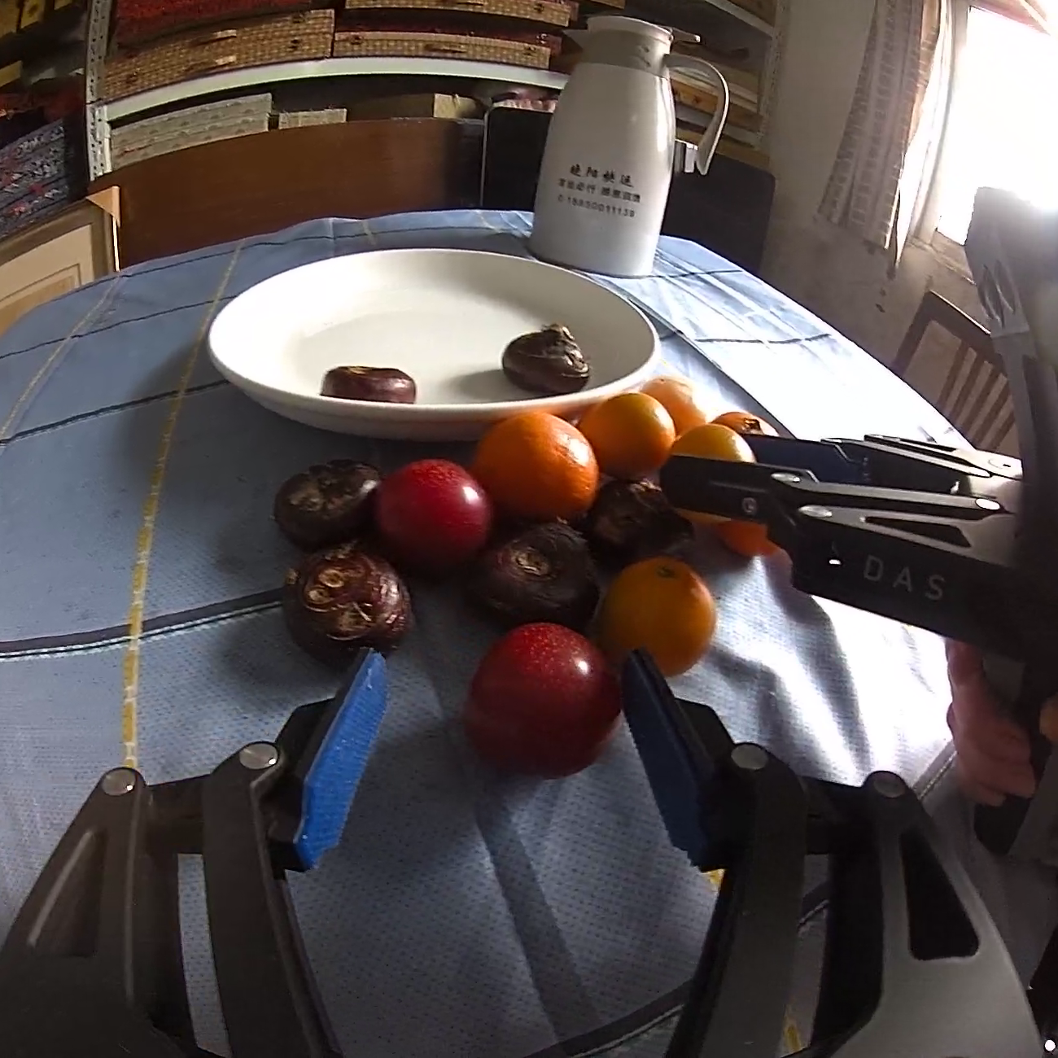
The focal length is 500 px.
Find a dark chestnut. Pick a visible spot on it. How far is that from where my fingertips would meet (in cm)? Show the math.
Where the fingertips would meet: at (501, 666), depth ≈ 13.1 cm
Dark chestnut: at (543, 361), depth ≈ 23.4 cm
Forward = object depth - fingertip depth = 23.4 - 13.1 = 10.3 cm
Right of the fingertips ≈ 2.0 cm
Down from the fingertips ≈ -12.0 cm
Straight-line distance = √(forward² + right² + down²) = √(10.3² + 2.0² + (-12.0)²) = 15.9 cm
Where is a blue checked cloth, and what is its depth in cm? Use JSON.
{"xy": [479, 916], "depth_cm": 10.0}
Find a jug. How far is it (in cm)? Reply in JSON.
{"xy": [611, 141], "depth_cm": 36.1}
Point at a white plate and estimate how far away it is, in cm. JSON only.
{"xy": [430, 313], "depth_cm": 31.8}
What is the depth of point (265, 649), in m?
0.148
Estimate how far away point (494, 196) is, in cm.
99.6
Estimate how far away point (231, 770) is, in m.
0.067
